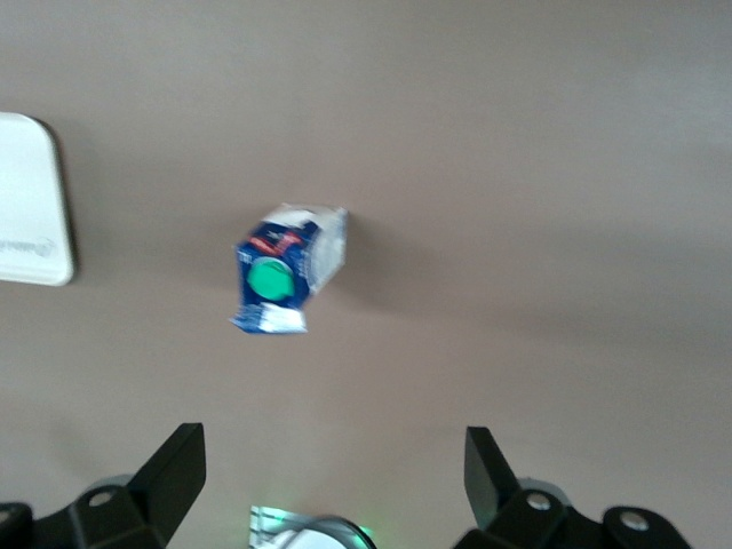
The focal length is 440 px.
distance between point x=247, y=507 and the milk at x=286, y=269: 0.538m.
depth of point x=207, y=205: 0.551m.
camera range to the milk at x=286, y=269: 0.359m.
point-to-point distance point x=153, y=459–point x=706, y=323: 0.611m.
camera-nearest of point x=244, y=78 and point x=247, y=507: Point x=244, y=78.
